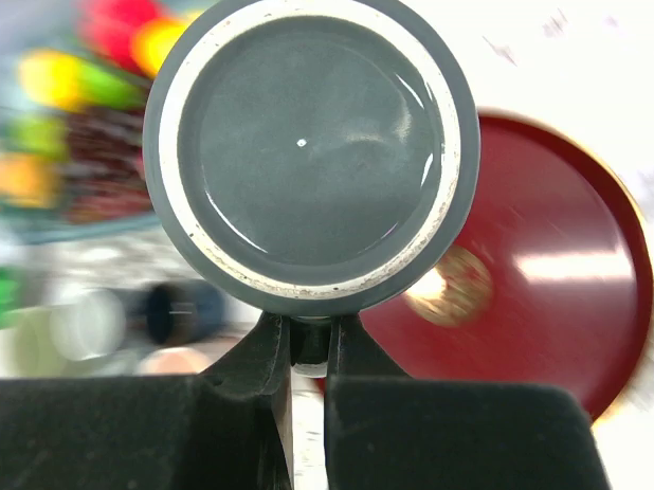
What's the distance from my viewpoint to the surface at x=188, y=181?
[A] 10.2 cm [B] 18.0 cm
A

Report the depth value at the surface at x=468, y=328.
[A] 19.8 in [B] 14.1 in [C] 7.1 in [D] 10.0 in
B

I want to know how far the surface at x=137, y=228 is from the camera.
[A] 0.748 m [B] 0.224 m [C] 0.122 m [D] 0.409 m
D

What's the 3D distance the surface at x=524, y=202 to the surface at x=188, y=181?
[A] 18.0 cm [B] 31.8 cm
B

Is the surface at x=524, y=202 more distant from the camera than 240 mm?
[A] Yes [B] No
A

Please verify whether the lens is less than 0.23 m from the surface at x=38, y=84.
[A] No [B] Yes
A

